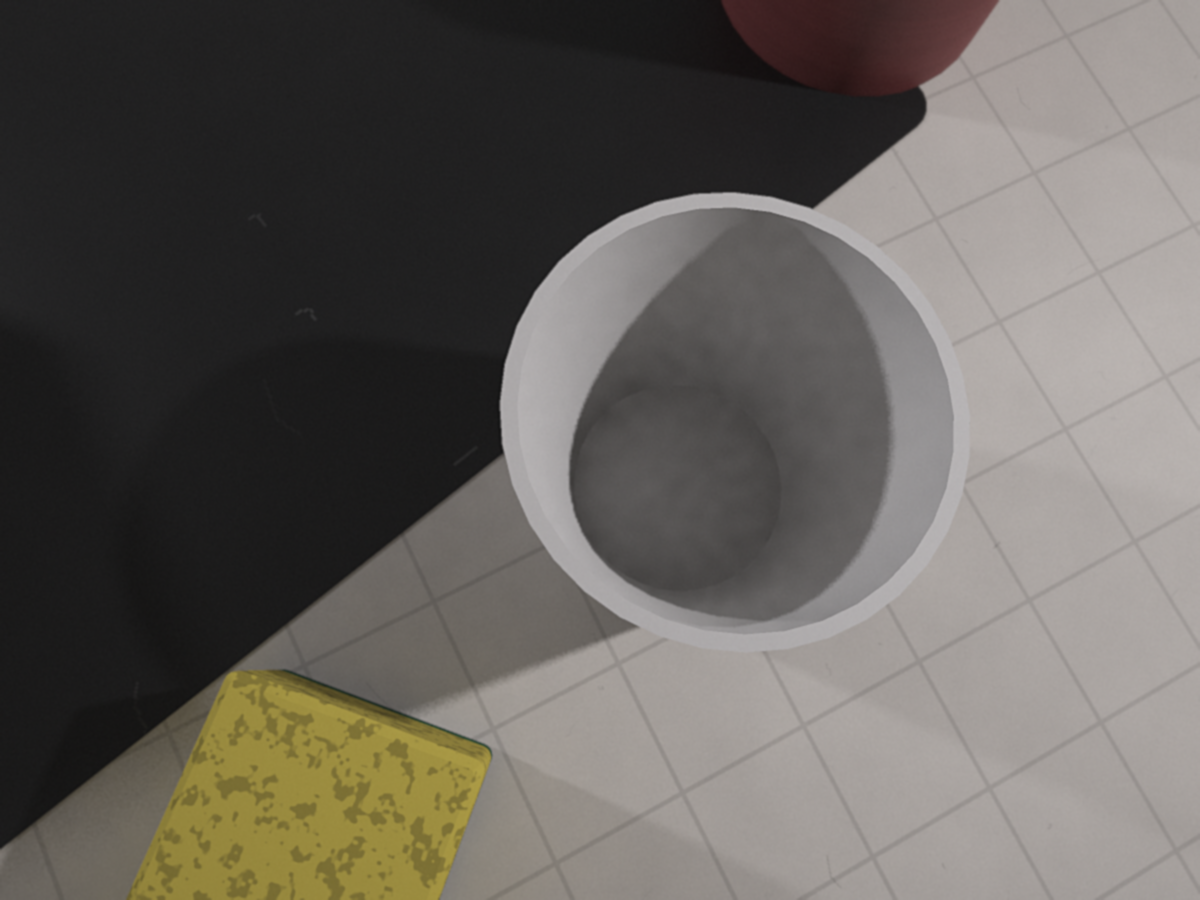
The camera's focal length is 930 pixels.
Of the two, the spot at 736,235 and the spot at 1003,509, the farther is the spot at 1003,509.
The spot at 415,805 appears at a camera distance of 18.6 cm.
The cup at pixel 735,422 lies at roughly 24.4 cm from the camera.
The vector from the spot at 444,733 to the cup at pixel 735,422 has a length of 10.6 cm.
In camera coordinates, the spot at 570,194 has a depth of 26.0 cm.
